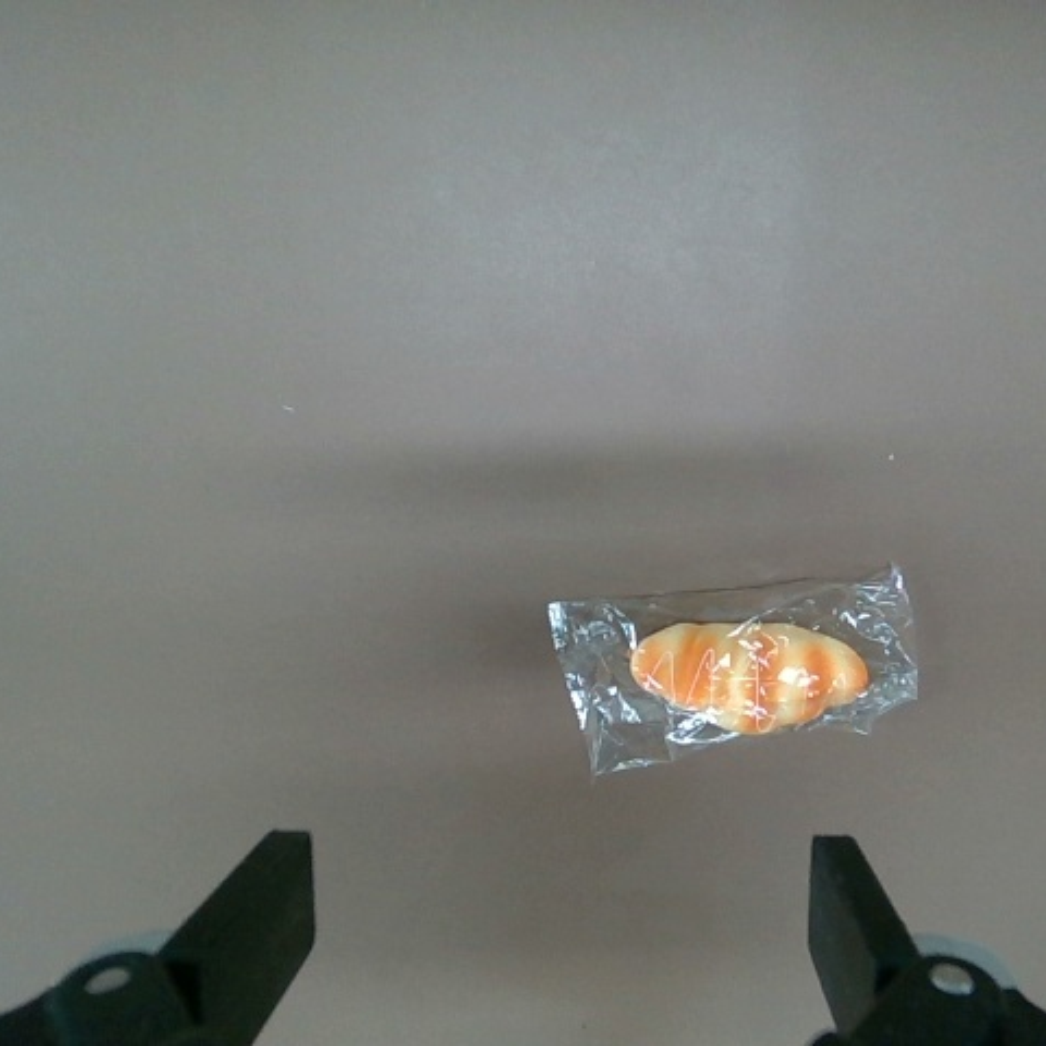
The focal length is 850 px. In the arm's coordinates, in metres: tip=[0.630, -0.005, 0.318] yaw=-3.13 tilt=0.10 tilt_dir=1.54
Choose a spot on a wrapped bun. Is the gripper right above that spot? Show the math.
Wrapped bun: pixel (744, 672)
Spot straight below the gripper: (595, 478)
Gap right in the image: about 0.081 m
Gap up in the image: about -0.101 m
Image right, in the arm's axes = (cos(yaw), sin(yaw)) = (cos(-3.13), sin(-3.13)) = (-1.000, -0.012)
Image up, in the arm's axes = (-sin(yaw), cos(yaw)) = (0.012, -1.000)
Move = gap right * image right + gap up * image up = 0.081 * (-1.000, -0.012) + (-0.101) * (0.012, -1.000) = (-0.082, 0.100) m
Goal = tip + move = (0.630, -0.005) + (-0.082, 0.100) = (0.548, 0.095) m
Distance to move = sqrt((-0.082)^2 + 0.100^2) = 0.129 m
Lined up (within 0.02 m)? 0.129 >= 0.02, so no
